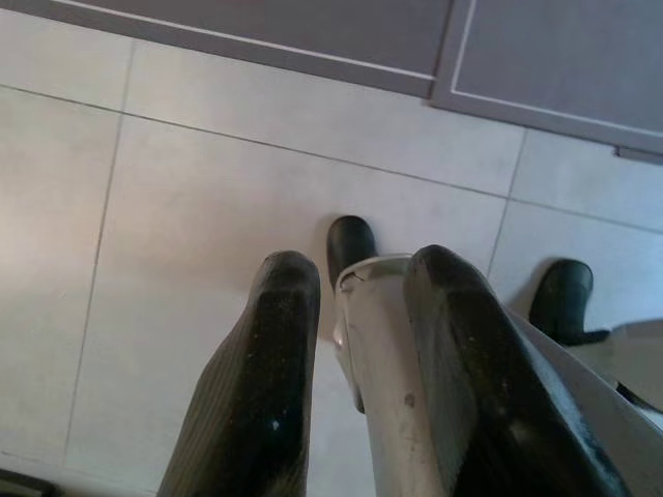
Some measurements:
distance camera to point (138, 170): 62.8 centimeters
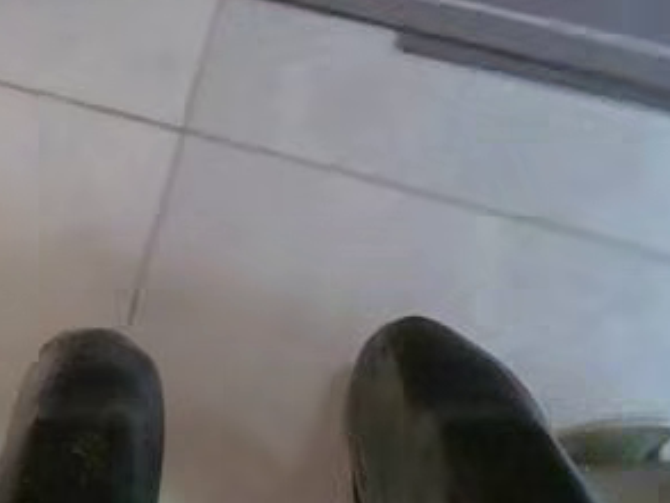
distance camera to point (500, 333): 65.3 centimeters
